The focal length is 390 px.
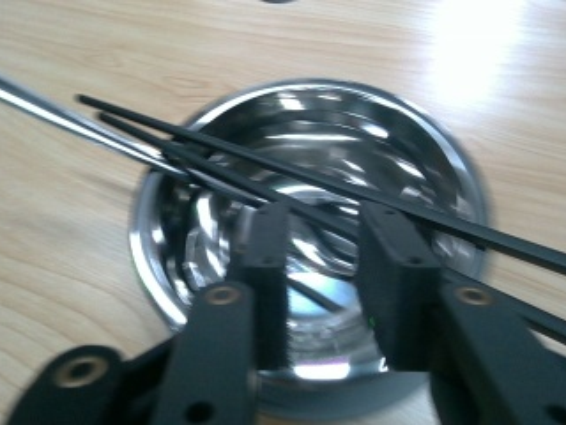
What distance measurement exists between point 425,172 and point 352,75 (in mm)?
121

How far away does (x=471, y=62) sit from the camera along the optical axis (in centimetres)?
26.1

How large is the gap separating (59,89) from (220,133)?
0.543 feet

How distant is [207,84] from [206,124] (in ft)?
0.341

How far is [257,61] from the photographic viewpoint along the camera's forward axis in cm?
27.6

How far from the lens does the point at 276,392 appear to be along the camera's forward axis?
0.156 metres

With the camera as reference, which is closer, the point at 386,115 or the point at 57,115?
the point at 57,115

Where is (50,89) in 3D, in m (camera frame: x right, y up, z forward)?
(-0.165, 0.087, 0.273)

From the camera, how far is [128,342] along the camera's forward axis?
17.5cm

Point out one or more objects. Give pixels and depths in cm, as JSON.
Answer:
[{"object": "steel bowl", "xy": [453, 160], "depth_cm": 15.5}, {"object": "silver handle", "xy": [45, 105], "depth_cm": 14.5}]

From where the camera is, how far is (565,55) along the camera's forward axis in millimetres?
258

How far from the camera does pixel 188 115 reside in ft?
0.819

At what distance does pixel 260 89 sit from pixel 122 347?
0.442 ft

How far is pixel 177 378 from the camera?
0.052m

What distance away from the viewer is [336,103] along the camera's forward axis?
0.185m

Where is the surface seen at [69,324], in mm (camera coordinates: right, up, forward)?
(-100, -53, 181)

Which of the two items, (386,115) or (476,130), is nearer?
(386,115)

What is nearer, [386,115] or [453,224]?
[453,224]
